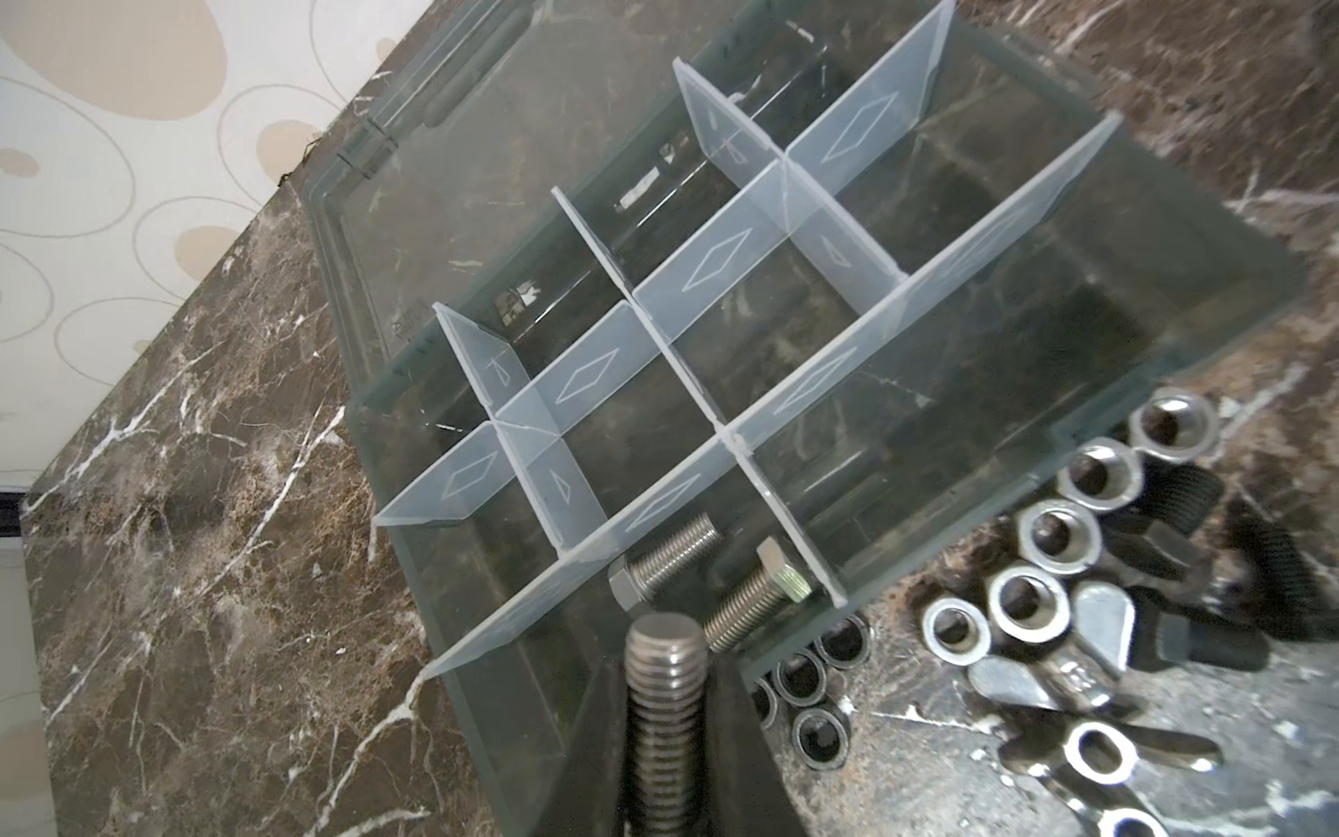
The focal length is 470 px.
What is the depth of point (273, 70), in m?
0.352
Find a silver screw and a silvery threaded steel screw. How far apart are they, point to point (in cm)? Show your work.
Silver screw: at (774, 582), depth: about 17.8 cm
Silvery threaded steel screw: at (694, 538), depth: about 19.6 cm
Difference across the image: about 3.1 cm
Depth difference = 19.6 - 17.8 = 1.8 cm
Total distance = sqrt(difference across the image^2 + depth difference^2) = sqrt(3.1^2 + 1.8^2) = 3.6 cm
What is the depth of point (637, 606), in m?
0.195
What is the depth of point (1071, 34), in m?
0.195
